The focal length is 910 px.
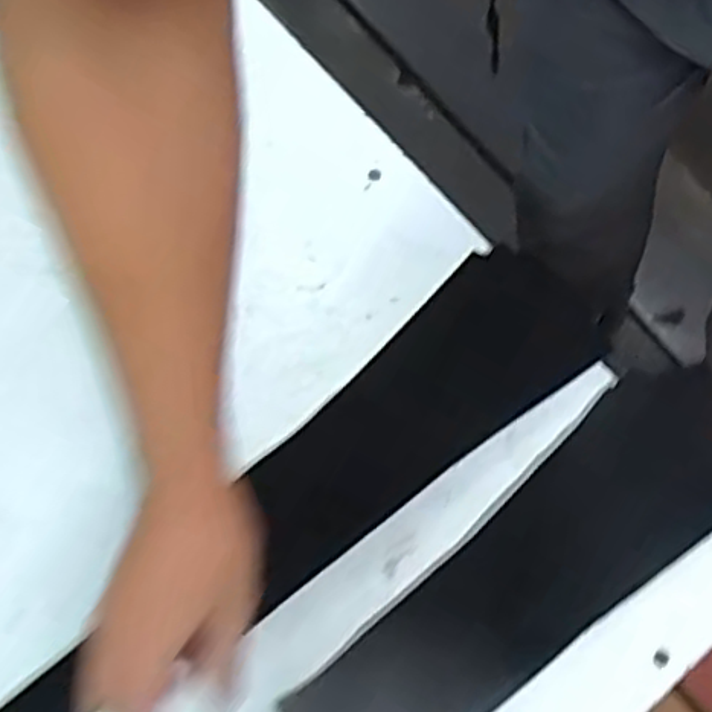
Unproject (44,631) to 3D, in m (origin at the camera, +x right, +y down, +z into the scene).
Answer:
(-0.201, 0.187, 0.666)

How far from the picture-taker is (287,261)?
723 mm

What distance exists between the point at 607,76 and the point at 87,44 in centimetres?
46.2

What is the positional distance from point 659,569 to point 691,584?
0.025 metres

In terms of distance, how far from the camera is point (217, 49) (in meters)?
0.401

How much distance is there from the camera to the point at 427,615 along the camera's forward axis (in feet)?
2.031

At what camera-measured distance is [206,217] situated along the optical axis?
433 millimetres

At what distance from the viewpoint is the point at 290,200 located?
733mm

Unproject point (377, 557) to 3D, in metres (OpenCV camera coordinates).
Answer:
(0.019, 0.141, 0.644)

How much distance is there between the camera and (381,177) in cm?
73.7

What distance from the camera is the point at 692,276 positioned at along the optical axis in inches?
49.49

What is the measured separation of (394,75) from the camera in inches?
59.30

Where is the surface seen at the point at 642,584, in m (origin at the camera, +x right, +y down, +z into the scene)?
(0.200, 0.159, 0.601)

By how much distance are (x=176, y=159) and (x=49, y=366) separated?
1.233 feet

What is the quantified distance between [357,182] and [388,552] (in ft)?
0.957

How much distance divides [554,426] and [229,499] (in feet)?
0.856

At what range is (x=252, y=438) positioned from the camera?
680 millimetres

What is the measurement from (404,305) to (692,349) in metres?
0.712
